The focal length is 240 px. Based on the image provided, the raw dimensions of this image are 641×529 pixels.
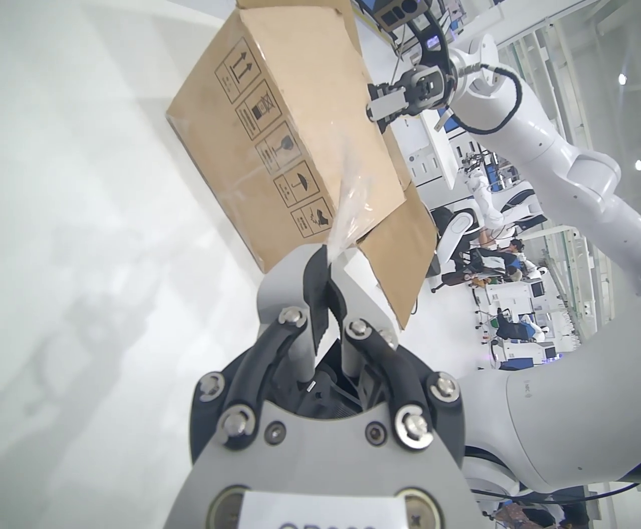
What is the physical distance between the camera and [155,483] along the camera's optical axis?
0.189 meters

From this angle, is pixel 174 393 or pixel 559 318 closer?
pixel 174 393

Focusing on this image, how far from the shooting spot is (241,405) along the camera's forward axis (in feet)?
0.201

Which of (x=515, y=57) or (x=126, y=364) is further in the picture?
(x=515, y=57)

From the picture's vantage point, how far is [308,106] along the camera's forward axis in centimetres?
23.1

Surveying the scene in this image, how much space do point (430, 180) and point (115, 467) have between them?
3381 millimetres

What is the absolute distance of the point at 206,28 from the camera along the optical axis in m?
0.356

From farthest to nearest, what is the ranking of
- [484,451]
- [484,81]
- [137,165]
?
[484,451]
[484,81]
[137,165]

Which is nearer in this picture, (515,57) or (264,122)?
(264,122)

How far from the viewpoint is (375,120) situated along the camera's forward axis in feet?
0.985

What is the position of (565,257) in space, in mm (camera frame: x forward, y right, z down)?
(5006, 5258, -150)

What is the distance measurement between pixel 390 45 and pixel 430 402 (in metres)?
5.544

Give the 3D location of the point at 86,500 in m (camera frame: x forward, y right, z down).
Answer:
(0.154, -0.181, 0.176)

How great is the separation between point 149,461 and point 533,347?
6.144 m

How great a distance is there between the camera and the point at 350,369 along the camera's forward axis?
0.290 feet

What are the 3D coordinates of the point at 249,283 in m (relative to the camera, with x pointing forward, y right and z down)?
(0.326, -0.106, 0.026)

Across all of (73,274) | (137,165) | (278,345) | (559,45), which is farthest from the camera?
(559,45)

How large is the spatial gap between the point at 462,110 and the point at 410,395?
43.4 centimetres

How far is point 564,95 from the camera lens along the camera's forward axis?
15.395 feet

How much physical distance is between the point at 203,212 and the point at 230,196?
0.039 m

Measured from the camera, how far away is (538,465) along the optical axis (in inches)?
14.58

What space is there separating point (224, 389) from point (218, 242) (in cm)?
26.7

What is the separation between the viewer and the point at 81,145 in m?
0.213
